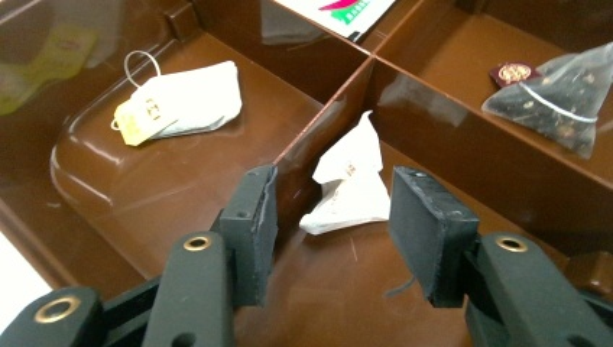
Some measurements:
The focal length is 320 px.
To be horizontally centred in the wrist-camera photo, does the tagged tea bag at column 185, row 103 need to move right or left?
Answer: right
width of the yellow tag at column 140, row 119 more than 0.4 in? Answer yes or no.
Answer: yes
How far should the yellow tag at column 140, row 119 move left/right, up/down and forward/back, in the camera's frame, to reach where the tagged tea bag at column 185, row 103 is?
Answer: right by 0.9 in, up by 0.3 in, forward by 0.1 in
